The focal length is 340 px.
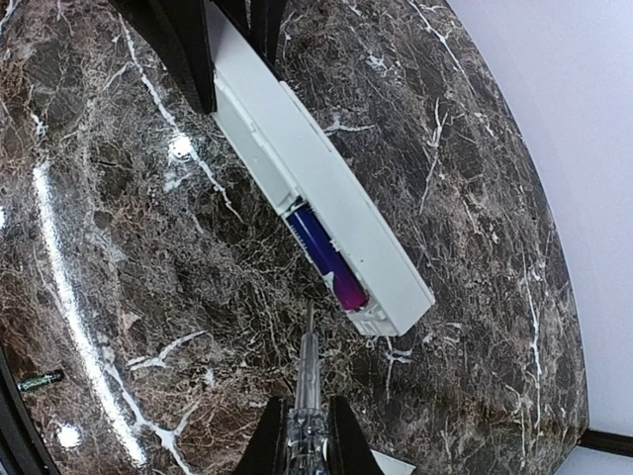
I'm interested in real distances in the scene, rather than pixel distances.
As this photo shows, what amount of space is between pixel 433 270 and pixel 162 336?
0.27m

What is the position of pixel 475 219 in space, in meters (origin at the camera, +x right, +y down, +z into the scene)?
(0.205, -0.023, 0.378)

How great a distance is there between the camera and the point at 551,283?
0.42 meters

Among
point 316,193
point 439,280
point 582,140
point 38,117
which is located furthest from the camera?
point 582,140

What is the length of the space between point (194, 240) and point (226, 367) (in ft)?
0.35

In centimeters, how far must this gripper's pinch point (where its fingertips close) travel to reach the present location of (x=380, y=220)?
6.7

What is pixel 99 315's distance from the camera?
23.1 centimetres

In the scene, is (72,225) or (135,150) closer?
(72,225)

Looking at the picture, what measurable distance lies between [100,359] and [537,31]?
0.69 meters

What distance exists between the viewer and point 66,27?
25.2 cm

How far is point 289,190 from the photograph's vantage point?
0.11m

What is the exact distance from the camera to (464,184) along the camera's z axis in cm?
38.1

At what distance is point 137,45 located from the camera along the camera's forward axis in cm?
27.7

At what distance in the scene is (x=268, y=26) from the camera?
0.11 metres

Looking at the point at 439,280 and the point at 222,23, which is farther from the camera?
the point at 439,280

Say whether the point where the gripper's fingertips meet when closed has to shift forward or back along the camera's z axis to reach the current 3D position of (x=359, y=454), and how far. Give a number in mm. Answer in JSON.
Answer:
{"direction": "back", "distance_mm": 31}

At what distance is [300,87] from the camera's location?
0.33 metres

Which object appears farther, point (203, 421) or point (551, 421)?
point (551, 421)

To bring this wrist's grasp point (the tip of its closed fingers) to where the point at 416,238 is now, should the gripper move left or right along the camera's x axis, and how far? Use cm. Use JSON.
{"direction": "right", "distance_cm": 11.4}

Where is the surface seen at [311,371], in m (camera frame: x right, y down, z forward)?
(0.001, 0.042, 0.102)

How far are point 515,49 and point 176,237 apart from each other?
1.856 feet

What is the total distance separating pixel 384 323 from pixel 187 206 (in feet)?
0.69

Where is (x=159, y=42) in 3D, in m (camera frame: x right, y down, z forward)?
(-0.057, -0.075, 0.107)

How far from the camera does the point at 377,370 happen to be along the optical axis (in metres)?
0.30

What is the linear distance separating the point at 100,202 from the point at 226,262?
120 mm

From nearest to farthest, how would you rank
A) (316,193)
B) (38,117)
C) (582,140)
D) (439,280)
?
(316,193), (38,117), (439,280), (582,140)

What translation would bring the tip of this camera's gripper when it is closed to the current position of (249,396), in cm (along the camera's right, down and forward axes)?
(-4.8, 8.0, 16.7)
